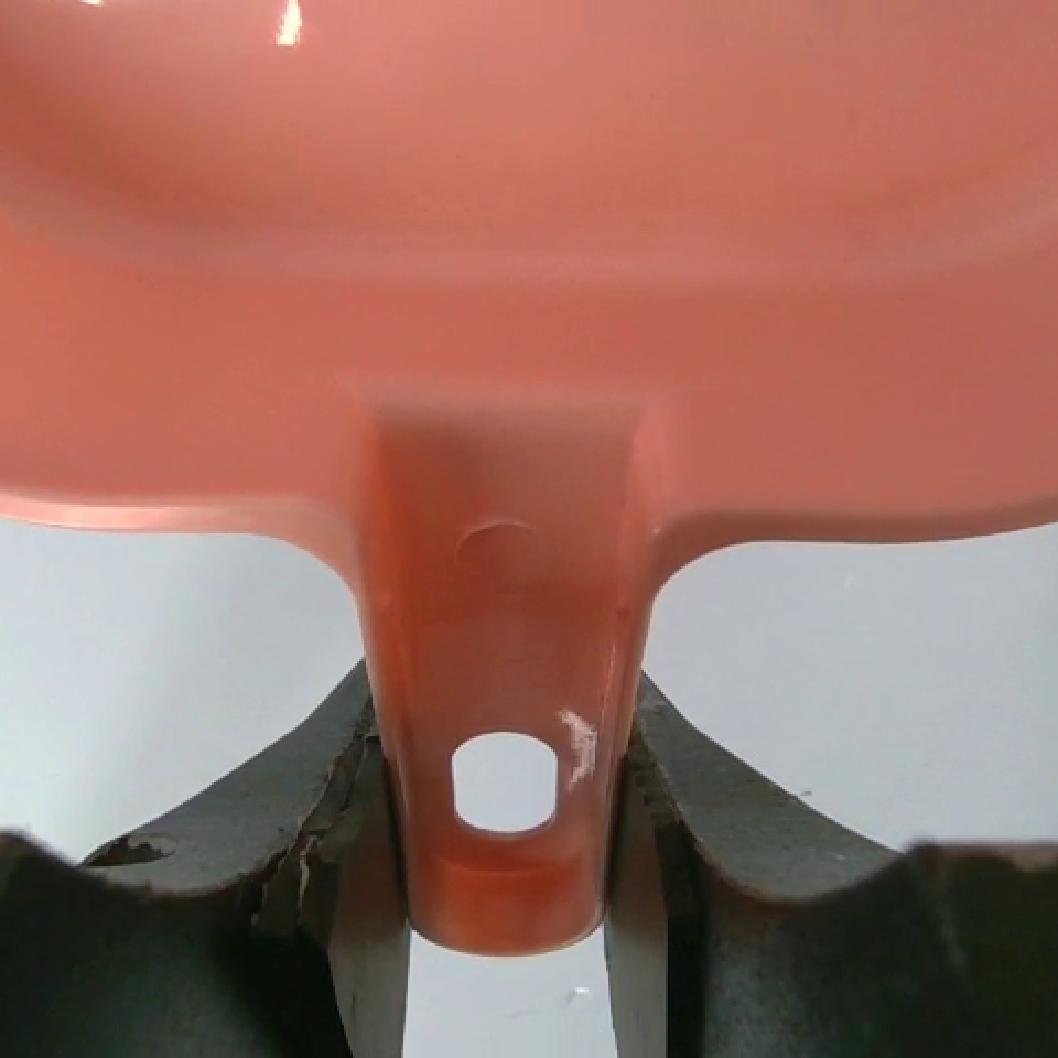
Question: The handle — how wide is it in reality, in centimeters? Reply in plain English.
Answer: My estimate is 2.7 cm.

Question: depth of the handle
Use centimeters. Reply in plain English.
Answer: About 9.6 cm from the camera.

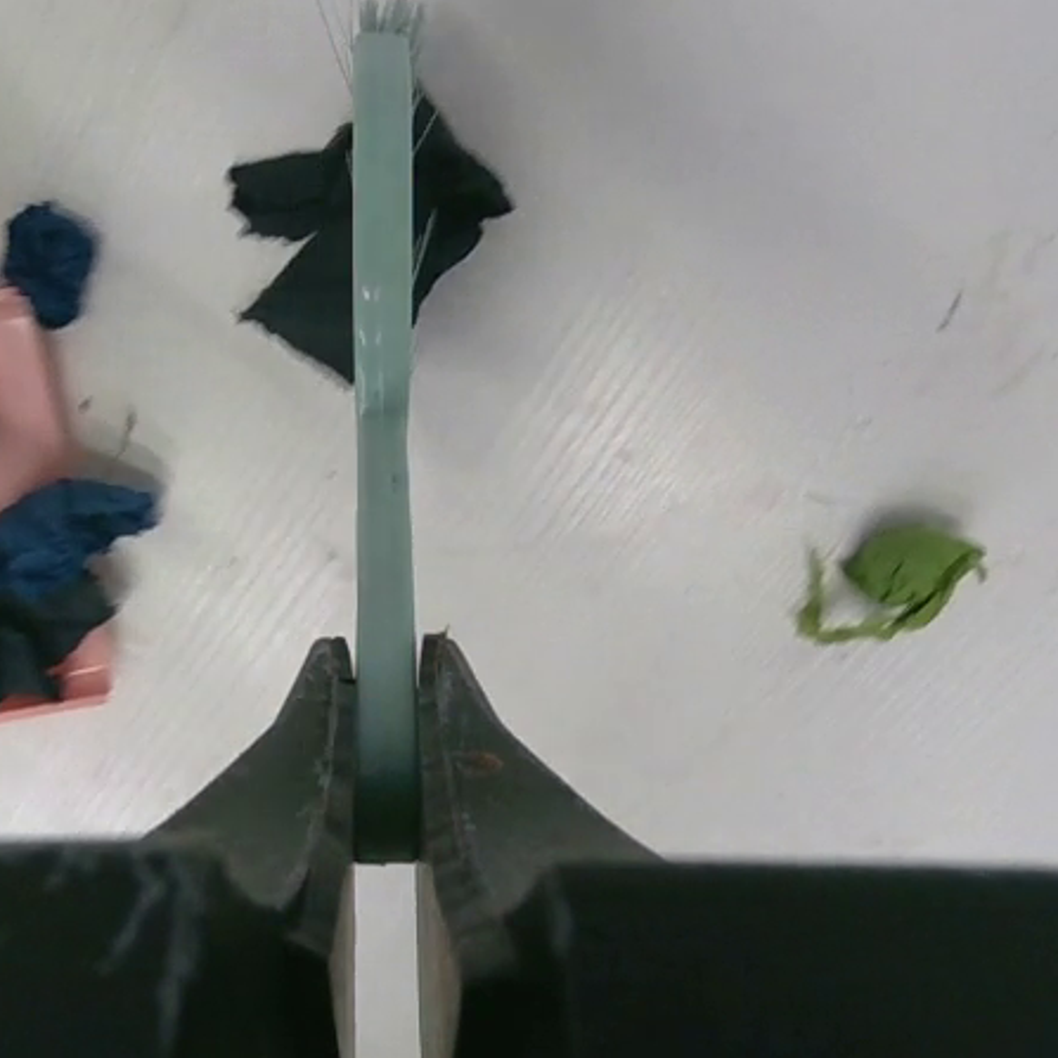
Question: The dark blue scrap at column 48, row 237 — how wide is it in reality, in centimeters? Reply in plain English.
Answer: My estimate is 2.8 cm.

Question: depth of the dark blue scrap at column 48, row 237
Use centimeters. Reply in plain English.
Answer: About 32.5 cm from the camera.

